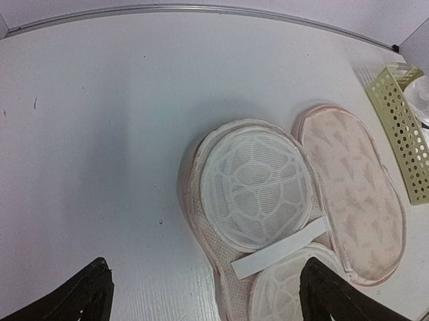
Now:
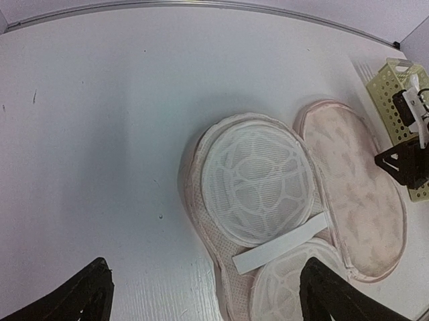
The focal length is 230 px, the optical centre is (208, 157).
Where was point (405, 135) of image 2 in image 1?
[404, 139]
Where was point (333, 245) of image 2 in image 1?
[332, 249]
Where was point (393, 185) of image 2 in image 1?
[392, 189]
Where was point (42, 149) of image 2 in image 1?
[42, 155]
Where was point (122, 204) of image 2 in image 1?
[122, 210]
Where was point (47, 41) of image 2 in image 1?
[47, 46]
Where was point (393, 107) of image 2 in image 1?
[392, 111]
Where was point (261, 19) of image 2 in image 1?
[259, 24]
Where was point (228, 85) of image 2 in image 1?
[226, 91]
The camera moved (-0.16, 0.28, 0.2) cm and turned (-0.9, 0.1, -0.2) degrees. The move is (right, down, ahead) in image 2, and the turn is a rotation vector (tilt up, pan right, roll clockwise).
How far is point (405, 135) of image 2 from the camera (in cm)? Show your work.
Same point in image 1: (404, 139)
Lens distortion: too large to triangulate
Depth ≈ 32.2 cm
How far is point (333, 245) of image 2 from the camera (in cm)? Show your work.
Same point in image 1: (332, 249)
Lens distortion: too large to triangulate
Depth ≈ 26.2 cm
